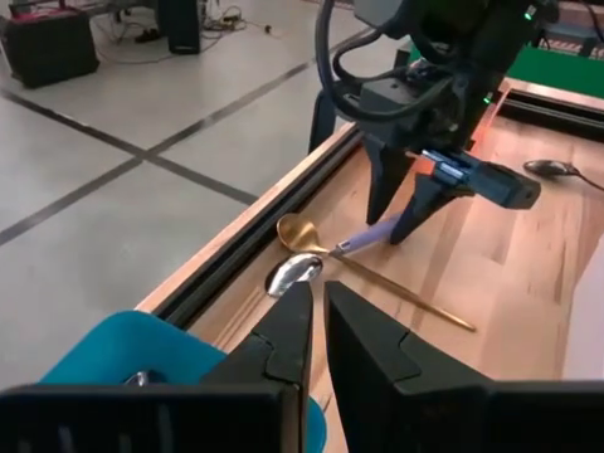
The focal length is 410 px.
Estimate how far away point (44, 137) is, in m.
2.20
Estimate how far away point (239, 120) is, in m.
2.51
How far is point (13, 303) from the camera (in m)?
1.35
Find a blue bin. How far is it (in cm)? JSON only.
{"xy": [132, 344], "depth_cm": 22.4}
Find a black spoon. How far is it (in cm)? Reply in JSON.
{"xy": [549, 169], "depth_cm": 47.4}
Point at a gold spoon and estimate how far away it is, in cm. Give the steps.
Location: (297, 233)
Opposite edges: (277, 223), (473, 331)
Size in pixels = √((473 - 277)² + (331 - 223)²) = 224 px
Real size ≈ 17.5 cm
Distance from the camera = focal length · real size / size in pixels = 410 · 17.5 / 224 = 32.0 cm
